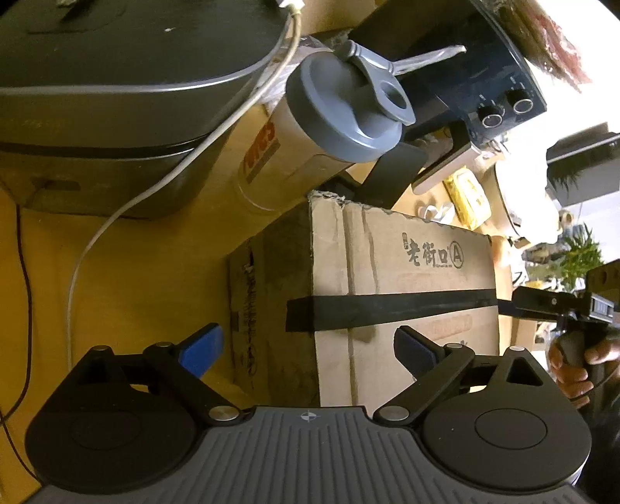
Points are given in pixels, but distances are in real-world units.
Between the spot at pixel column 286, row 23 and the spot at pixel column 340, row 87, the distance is 55 mm.
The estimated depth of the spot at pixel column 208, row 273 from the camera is 278 mm.
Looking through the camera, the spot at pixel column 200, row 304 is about 268 mm away.
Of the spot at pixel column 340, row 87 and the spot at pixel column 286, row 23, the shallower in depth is the spot at pixel column 286, row 23.
